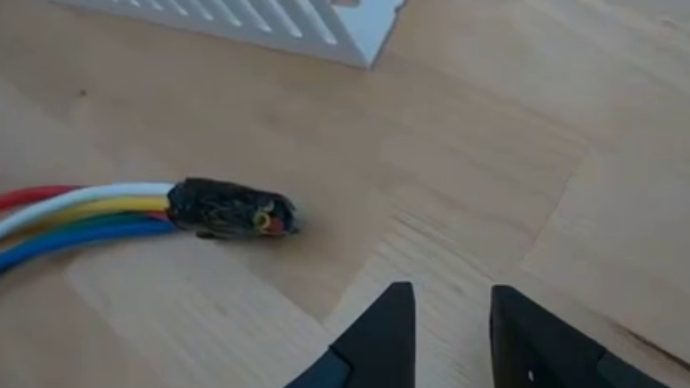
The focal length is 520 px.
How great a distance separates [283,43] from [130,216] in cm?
8.6

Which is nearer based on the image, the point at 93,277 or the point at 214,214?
the point at 214,214

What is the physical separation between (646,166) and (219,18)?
16.0 centimetres

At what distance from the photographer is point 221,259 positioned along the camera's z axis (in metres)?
0.18

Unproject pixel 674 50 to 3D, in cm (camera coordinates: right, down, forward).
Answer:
(9.7, -4.2, 14.5)

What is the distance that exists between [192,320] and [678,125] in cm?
15.9

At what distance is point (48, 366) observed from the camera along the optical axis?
0.19 meters

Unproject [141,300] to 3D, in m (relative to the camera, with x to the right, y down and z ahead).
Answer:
(-0.070, 0.037, 0.185)

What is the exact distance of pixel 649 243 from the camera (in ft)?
0.42

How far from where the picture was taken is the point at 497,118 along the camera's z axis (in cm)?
15.9

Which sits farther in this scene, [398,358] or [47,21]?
[47,21]

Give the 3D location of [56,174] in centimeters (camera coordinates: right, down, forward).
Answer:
(-12.0, -0.8, 23.0)

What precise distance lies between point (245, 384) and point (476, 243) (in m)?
0.08

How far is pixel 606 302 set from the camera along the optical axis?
0.13 m

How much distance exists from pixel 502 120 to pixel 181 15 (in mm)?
141

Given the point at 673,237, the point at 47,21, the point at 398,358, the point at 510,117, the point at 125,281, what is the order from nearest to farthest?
1. the point at 398,358
2. the point at 673,237
3. the point at 510,117
4. the point at 125,281
5. the point at 47,21

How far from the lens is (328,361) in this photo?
0.07 meters

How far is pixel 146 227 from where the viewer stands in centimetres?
19.3

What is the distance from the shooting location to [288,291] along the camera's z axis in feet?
0.54

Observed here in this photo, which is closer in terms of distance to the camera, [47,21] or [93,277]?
[93,277]

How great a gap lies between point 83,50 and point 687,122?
9.92 inches

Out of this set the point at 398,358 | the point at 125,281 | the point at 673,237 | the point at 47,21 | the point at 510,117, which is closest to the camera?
the point at 398,358

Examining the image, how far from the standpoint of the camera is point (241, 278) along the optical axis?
173 millimetres
